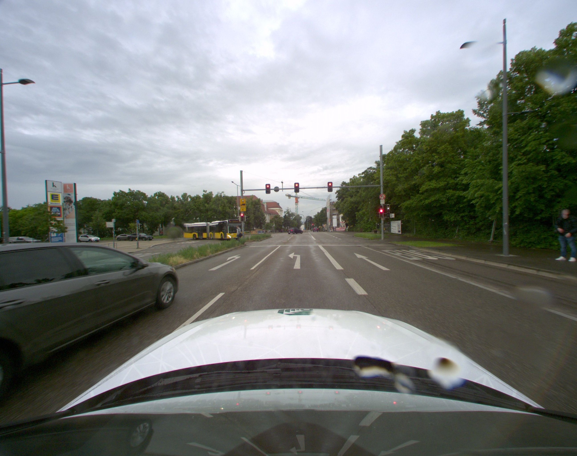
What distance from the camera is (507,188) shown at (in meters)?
11.0

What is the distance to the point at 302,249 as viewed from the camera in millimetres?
14718

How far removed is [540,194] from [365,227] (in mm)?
37736

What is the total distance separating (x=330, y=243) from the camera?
1930cm

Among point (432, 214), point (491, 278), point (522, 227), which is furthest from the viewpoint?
point (432, 214)

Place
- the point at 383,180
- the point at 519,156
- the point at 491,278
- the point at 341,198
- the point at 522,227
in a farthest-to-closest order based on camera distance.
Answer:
1. the point at 341,198
2. the point at 383,180
3. the point at 522,227
4. the point at 519,156
5. the point at 491,278

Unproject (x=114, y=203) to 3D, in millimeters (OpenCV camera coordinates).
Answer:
(-47209, -6046, 57168)

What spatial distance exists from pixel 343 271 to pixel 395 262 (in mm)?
3305

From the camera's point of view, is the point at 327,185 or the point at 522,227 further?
the point at 327,185

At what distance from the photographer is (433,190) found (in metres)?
21.3

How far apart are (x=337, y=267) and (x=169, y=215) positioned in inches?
2858

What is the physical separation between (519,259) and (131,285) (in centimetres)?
1248

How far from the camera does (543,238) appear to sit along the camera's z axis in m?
11.4

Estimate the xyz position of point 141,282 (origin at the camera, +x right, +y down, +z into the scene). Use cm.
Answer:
(-253, 93, 362)

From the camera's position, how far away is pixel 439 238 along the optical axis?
20.0 m

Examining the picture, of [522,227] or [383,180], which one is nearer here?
[522,227]

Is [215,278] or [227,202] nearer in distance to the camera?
[215,278]

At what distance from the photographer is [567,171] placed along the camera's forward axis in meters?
10.9

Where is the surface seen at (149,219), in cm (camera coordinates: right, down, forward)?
(-3960, -207, 5976)

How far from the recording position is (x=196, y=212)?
68.9m

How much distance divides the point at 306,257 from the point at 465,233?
14.7 meters

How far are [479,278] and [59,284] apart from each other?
910cm

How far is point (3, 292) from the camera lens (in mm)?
2044
